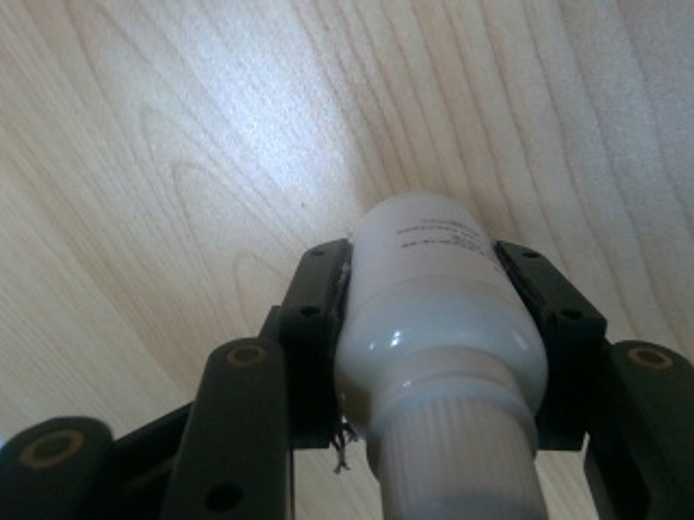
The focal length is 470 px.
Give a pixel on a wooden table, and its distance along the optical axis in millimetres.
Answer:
131,163, 129 mm
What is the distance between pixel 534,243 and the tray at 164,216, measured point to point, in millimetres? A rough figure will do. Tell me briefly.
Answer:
I can't find the tray in this picture.
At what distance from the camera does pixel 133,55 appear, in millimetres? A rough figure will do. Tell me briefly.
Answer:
Looking through the camera, pixel 133,55 is about 117 mm away.
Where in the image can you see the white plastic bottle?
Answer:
439,315
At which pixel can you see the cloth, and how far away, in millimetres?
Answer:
I don't see the cloth anywhere in the frame.
